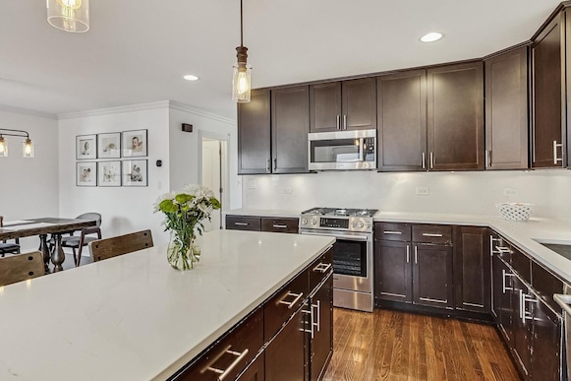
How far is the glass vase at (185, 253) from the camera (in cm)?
151.0
